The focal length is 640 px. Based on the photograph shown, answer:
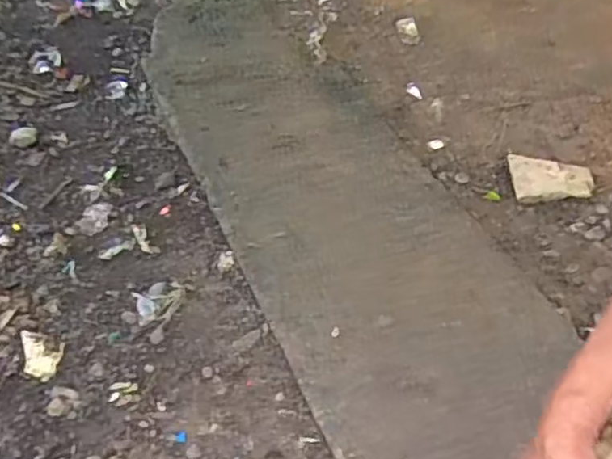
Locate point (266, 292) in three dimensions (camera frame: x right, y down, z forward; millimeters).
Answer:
(-82, 131, 1331)

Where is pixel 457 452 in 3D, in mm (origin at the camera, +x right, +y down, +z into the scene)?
(255, 376, 1095)

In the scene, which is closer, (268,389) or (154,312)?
(268,389)

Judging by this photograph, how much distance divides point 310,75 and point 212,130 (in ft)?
1.160

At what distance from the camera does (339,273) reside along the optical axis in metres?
1.350

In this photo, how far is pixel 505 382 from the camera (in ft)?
3.883

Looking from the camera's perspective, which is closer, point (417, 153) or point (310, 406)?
point (310, 406)

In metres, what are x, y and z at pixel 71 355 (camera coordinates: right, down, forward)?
(-0.463, 0.248, 1.276)

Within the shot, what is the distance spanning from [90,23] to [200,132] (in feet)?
2.365

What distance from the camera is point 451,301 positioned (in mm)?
1312

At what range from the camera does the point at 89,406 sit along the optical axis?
1207 millimetres

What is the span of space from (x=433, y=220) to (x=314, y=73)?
60.3 centimetres

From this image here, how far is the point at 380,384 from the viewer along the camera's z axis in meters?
1.192

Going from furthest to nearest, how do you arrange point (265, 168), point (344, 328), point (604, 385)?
point (265, 168) > point (344, 328) > point (604, 385)

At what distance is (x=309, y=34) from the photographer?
1.905 m

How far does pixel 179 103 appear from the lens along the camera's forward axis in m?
1.700

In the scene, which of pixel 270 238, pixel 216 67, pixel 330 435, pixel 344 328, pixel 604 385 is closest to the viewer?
pixel 604 385

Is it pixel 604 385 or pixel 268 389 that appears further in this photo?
pixel 268 389

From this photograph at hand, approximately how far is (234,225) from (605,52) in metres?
1.061

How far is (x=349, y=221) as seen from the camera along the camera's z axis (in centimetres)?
144.7

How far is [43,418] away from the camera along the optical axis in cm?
119.3

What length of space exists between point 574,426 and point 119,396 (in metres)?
0.974

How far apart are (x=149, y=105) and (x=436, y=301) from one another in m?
0.967
